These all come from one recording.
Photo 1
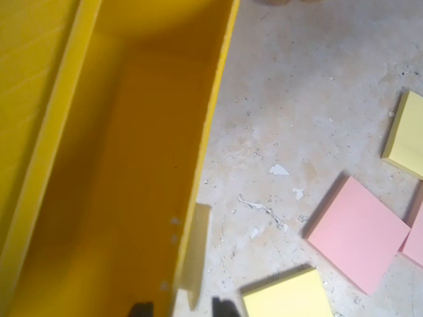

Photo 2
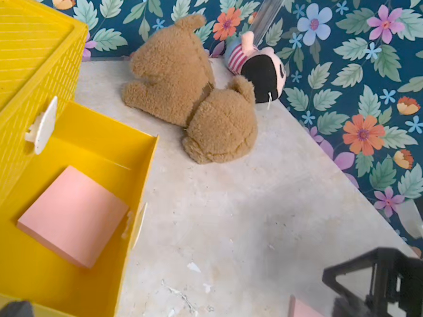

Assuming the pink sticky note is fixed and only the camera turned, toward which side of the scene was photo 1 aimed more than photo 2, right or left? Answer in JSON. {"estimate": "left"}
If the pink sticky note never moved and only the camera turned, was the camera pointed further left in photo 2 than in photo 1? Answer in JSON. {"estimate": "no"}
